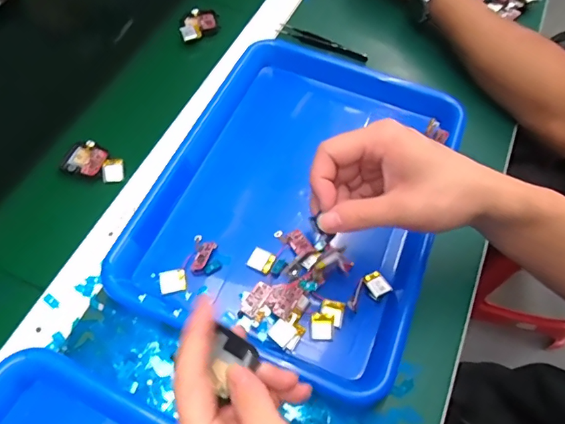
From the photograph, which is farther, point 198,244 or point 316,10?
point 316,10

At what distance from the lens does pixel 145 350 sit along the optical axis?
371 millimetres

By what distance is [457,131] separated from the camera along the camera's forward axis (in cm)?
48.1

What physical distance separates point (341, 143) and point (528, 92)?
0.925 ft

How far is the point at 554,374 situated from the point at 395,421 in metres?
0.176

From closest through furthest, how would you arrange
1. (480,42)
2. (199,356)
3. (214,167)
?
1. (199,356)
2. (214,167)
3. (480,42)

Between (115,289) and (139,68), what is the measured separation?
289mm

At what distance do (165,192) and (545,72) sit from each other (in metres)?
0.384

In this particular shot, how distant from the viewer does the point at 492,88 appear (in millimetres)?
512

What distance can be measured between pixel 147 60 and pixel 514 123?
42.7cm

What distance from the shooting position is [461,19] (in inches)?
20.31

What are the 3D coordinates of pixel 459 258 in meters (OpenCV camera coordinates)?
(0.172, 0.045, 0.443)

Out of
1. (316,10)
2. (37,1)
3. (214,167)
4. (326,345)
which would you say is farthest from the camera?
(37,1)

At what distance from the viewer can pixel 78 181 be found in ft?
1.455

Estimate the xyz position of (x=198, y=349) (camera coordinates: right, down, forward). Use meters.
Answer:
(-0.045, 0.073, 0.243)

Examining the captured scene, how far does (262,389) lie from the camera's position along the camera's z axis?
25.3 centimetres

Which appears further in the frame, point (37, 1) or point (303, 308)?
point (37, 1)

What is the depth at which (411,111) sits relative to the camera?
0.496 meters

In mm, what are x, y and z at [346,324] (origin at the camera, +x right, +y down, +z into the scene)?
(54, 95, 384)

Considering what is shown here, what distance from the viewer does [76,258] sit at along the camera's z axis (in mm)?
408

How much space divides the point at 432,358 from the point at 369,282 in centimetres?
8.0

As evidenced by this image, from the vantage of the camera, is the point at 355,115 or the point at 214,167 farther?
the point at 355,115

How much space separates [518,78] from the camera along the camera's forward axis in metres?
0.476
